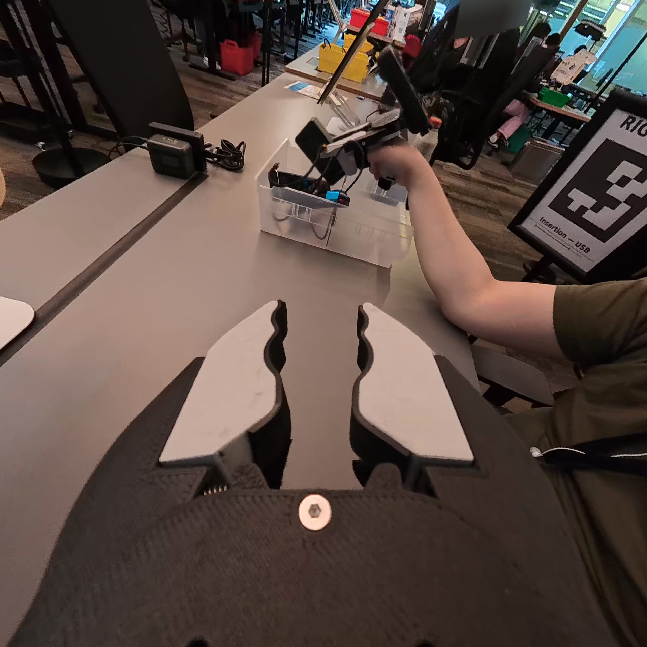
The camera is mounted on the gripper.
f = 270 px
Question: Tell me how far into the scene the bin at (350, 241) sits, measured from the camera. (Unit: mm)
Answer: Looks like 513 millimeters.

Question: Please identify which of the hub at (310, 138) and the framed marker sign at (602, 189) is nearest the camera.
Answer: The hub is the nearer one.

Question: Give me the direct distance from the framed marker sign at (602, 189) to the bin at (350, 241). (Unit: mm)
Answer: Straight line: 568 millimeters.

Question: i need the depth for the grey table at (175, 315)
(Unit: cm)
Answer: It's roughly 37.1 centimeters from the lens.

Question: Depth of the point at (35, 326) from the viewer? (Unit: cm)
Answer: Estimated at 32.1 centimeters.

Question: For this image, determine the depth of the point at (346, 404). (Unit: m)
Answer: Somewhere near 0.345 meters.

